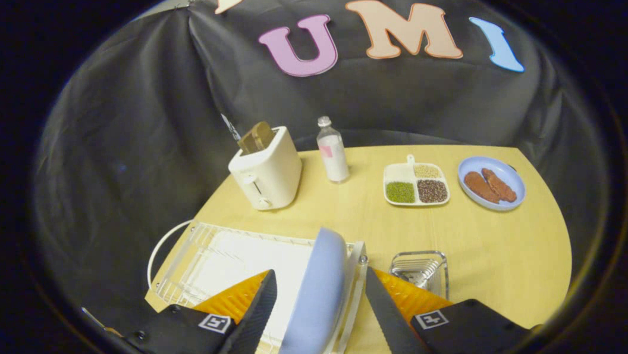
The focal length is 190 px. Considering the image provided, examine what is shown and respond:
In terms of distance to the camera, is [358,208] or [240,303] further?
[358,208]

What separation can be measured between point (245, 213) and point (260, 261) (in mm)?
212

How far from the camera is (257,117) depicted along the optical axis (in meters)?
0.952

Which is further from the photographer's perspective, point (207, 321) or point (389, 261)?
point (389, 261)

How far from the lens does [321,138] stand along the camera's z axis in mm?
500

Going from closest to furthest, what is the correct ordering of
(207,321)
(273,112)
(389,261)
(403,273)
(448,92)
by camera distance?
(207,321) < (403,273) < (389,261) < (448,92) < (273,112)

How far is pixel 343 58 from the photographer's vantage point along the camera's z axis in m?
0.624

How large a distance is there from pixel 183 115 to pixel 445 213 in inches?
43.01

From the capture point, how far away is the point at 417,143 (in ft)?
2.465

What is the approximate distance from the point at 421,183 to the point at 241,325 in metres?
0.479

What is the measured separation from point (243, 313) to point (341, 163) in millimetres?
483

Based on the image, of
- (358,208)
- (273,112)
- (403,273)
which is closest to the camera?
(403,273)

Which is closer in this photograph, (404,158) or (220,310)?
(220,310)

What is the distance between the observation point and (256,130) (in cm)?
52.1

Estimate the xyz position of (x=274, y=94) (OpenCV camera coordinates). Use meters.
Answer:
(-0.189, -0.451, 0.837)

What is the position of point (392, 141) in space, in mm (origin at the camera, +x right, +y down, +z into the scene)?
(342, -187, 805)

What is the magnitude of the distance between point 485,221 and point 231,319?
1.549ft

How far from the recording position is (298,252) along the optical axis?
0.373 metres

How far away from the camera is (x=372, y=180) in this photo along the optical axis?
0.515 meters

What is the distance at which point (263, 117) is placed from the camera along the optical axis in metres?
0.944

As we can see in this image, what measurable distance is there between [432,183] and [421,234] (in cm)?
16.3

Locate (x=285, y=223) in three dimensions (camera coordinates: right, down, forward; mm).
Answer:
(-74, 132, 475)

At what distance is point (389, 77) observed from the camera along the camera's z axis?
24.11 inches
